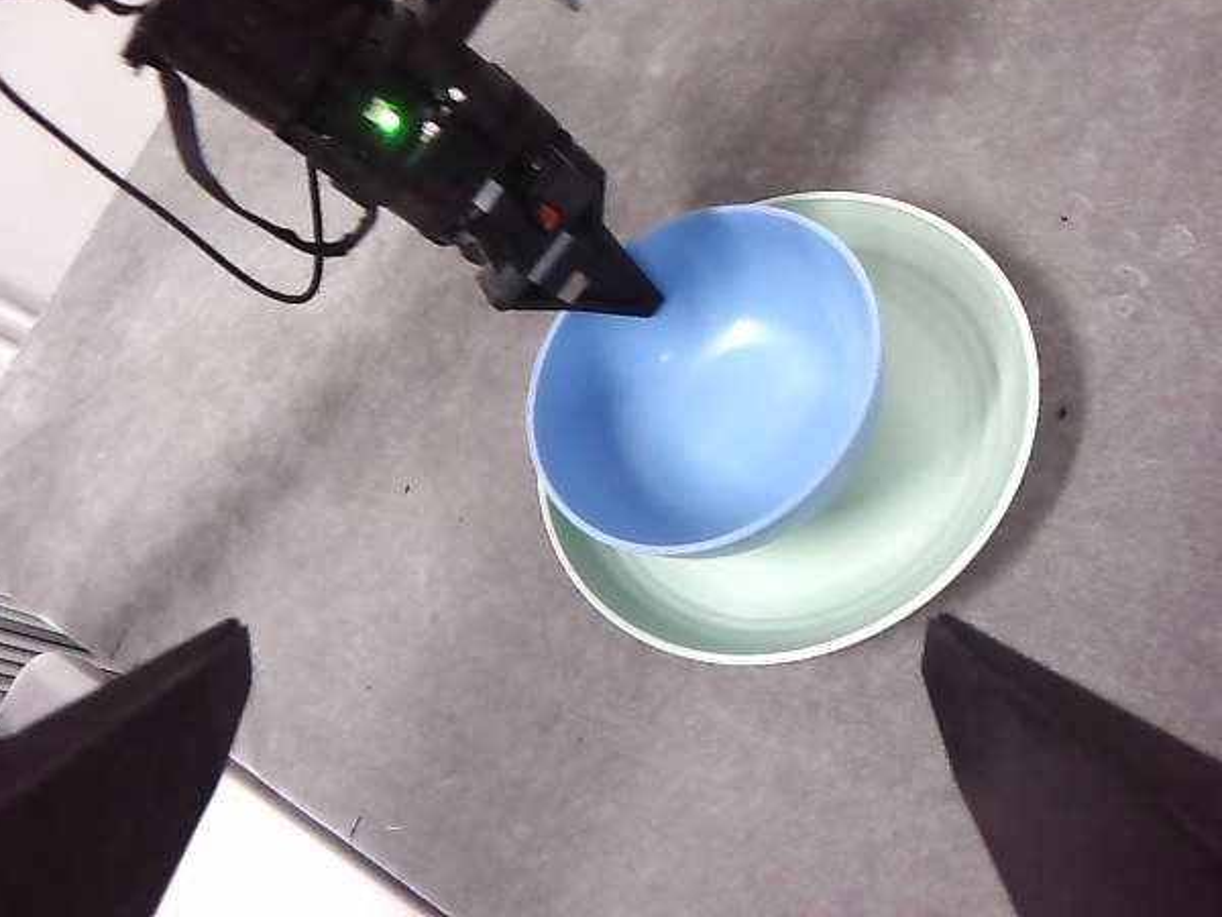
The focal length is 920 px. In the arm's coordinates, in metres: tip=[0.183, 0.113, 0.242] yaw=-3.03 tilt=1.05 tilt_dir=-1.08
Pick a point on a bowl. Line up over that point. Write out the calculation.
Bowl: pixel (703, 375)
Going straight down, the gripper lands at: (970, 857)
Gap right in the image: about -0.064 m
Gap up in the image: about 0.186 m
Image right, in the arm's axes = (cos(yaw), sin(yaw)) = (cos(-3.03), sin(-3.03)) = (-0.994, -0.111)
Image up, in the arm's axes = (-sin(yaw), cos(yaw)) = (0.111, -0.994)
Move = gap right * image right + gap up * image up = -0.064 * (-0.994, -0.111) + 0.186 * (0.111, -0.994) = (0.084, -0.178) m
Goal = tip + move = (0.183, 0.113) + (0.084, -0.178) = (0.267, -0.065) m
Length of the move = sqrt(0.084^2 + (-0.178)^2) = 0.197 m
Already lined up (within 0.02 m)? 0.197 >= 0.02, so no
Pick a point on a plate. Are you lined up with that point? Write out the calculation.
Plate: pixel (937, 451)
Going straight down, the gripper lands at: (970, 857)
Gap right in the image: about 0.018 m (measured in the arm's xy plane; from this camera angle, the point appears left of the landing spot)
Gap up in the image: about 0.134 m
Image right, in the arm's axes = (cos(yaw), sin(yaw)) = (cos(-3.03), sin(-3.03)) = (-0.994, -0.111)
Image up, in the arm's axes = (-sin(yaw), cos(yaw)) = (0.111, -0.994)
Move = gap right * image right + gap up * image up = 0.018 * (-0.994, -0.111) + 0.134 * (0.111, -0.994) = (-0.003, -0.135) m
Goal = tip + move = (0.183, 0.113) + (-0.003, -0.135) = (0.180, -0.022) m
Length of the move = sqrt((-0.003)^2 + (-0.135)^2) = 0.135 m
Lined up (within 0.02 m)? 0.135 >= 0.02, so no
